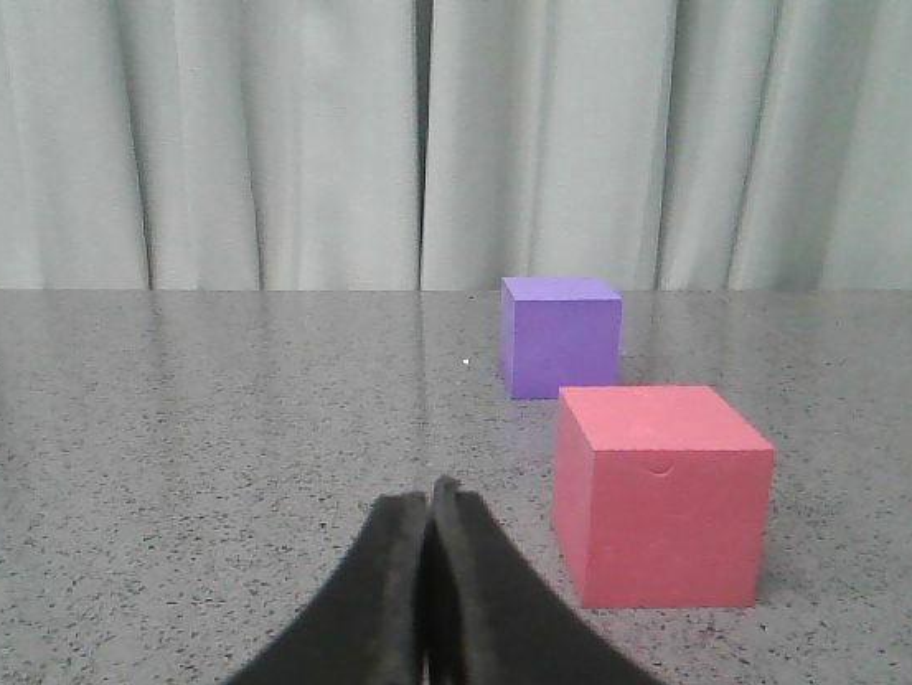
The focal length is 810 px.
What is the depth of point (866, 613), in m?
0.287
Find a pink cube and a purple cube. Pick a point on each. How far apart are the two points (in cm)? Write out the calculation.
Pink cube: at (660, 492), depth ≈ 27.4 cm
Purple cube: at (558, 335), depth ≈ 46.3 cm
Offset in the image plane ≈ 5.9 cm
Depth offset = 46.3 − 27.4 = 18.9 cm
Total distance = √(offset in the image plane² + depth offset²) = √(5.9² + 18.9²) = 19.8 cm
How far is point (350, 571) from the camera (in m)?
0.089
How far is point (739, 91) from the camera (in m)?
0.671
